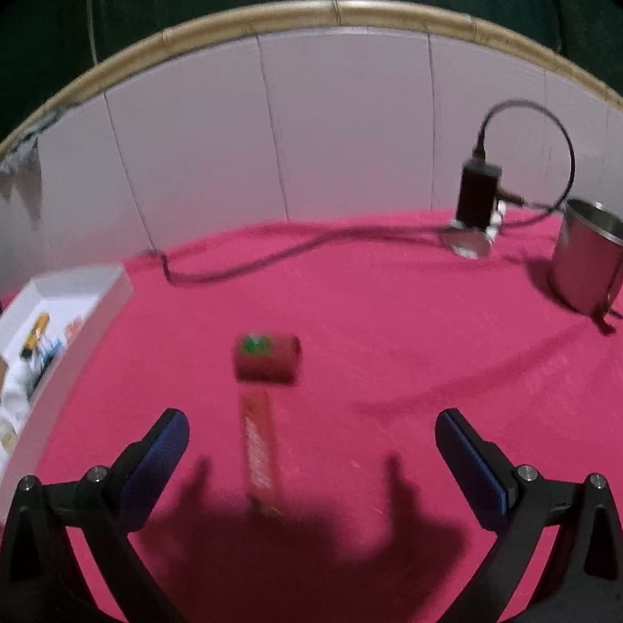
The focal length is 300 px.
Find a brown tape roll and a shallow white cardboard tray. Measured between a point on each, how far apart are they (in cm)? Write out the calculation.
Brown tape roll: at (270, 358), depth ≈ 18.6 cm
Shallow white cardboard tray: at (92, 293), depth ≈ 30.8 cm
Gap in the image plane ≈ 26.9 cm
Depth gap = 30.8 - 18.6 = 12.2 cm
Distance = √(gap in the image plane² + depth gap²) = √(26.9² + 12.2²) = 29.5 cm
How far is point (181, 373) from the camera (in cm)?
21.6
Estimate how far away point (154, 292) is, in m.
0.300
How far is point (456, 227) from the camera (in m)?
0.269
